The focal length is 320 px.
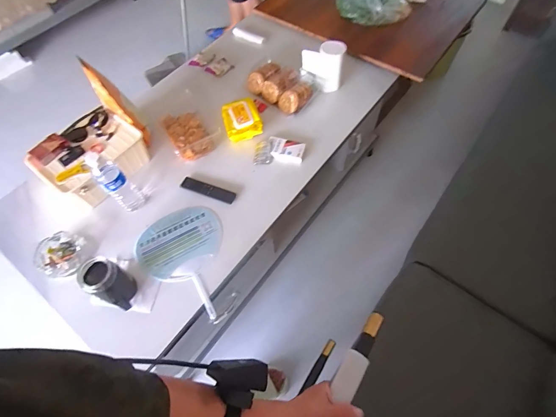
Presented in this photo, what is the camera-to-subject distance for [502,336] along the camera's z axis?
78.0 centimetres

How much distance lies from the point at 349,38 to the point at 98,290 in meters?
1.172

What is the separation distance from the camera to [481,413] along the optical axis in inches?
28.15

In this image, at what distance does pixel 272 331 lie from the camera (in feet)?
3.832

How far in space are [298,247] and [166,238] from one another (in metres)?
0.617

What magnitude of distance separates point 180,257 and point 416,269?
2.189 feet

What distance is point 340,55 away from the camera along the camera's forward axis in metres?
0.990

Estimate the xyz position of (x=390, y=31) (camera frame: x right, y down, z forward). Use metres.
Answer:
(0.417, -0.659, 1.195)

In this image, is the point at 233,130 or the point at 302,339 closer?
the point at 233,130

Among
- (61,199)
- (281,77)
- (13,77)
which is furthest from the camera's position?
(13,77)

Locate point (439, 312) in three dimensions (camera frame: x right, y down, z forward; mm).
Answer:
(431, 276, 859)

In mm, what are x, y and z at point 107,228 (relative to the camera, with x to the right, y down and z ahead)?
(-465, 54, 875)

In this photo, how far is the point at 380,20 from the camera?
1.196 meters

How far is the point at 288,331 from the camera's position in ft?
3.845

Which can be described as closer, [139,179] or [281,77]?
[139,179]

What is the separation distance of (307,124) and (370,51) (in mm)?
467

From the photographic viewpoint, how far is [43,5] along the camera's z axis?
1888mm

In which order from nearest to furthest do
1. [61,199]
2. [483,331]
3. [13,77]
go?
[483,331]
[61,199]
[13,77]

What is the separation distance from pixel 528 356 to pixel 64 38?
2707 mm

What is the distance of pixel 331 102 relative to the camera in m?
1.042

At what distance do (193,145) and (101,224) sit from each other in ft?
1.074

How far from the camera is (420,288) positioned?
90.0 cm

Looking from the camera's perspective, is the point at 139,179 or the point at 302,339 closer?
the point at 139,179
